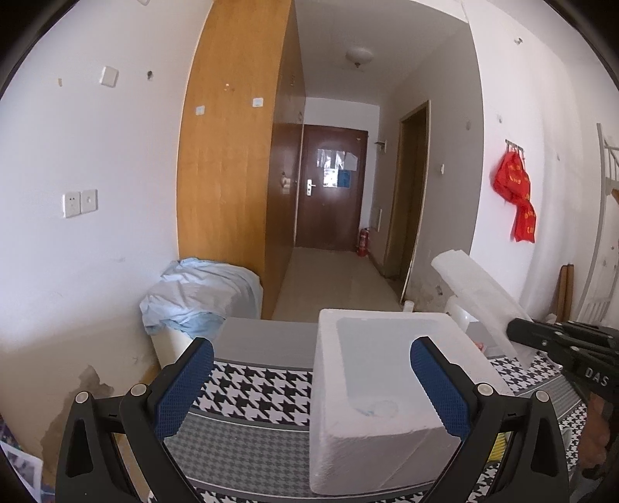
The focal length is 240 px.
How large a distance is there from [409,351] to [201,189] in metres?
1.362

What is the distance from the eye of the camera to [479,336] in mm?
492

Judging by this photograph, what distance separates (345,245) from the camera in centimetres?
393.6

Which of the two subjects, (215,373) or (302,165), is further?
(302,165)

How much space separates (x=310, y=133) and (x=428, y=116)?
83.33 inches

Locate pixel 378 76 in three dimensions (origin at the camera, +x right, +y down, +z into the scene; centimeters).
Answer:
(82.1, -236.1, 212.7)

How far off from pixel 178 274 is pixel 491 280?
139.9 cm

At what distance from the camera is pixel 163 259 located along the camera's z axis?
3.925 feet

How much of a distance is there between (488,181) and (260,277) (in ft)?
5.086

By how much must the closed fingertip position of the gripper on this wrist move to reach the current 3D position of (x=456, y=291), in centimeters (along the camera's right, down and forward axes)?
(12.3, -1.6, 4.4)

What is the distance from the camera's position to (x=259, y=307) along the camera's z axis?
135.0 centimetres

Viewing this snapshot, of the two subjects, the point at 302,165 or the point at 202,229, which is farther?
the point at 302,165

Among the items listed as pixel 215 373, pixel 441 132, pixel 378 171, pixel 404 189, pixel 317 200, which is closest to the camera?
pixel 215 373

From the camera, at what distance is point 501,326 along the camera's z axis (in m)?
0.140

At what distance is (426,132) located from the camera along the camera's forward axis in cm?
176.2

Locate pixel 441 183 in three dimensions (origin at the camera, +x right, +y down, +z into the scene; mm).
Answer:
(1029, -682, 1597)

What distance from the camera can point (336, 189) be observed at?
11.921 feet

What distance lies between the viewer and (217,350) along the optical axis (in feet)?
1.362

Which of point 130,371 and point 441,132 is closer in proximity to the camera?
point 130,371

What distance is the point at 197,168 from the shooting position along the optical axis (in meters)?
1.197

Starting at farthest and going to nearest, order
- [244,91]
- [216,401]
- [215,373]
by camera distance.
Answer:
1. [244,91]
2. [215,373]
3. [216,401]

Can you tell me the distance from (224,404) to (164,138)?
4.341 ft

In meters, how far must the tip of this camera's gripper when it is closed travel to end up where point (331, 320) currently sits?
0.133

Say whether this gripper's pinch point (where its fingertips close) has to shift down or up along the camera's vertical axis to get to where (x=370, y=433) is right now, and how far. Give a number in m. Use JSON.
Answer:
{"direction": "down", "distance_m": 0.071}

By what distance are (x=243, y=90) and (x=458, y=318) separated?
145.5 centimetres

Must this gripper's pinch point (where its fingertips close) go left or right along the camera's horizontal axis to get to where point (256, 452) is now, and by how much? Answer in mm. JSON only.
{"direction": "left", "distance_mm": 70}

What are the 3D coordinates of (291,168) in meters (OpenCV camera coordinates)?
(-0.209, -1.091, 2.414)
